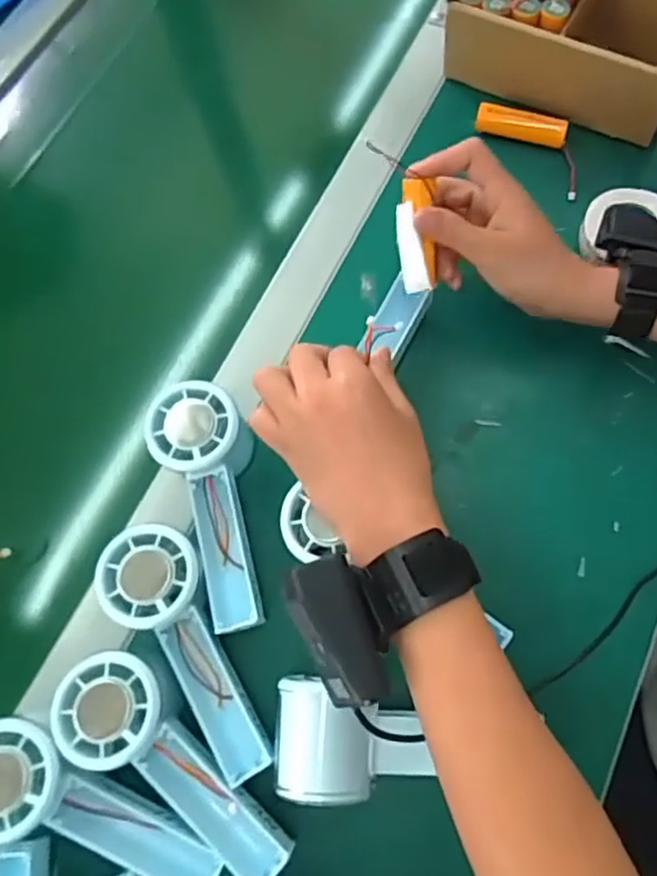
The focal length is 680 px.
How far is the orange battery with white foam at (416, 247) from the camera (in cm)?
43.6
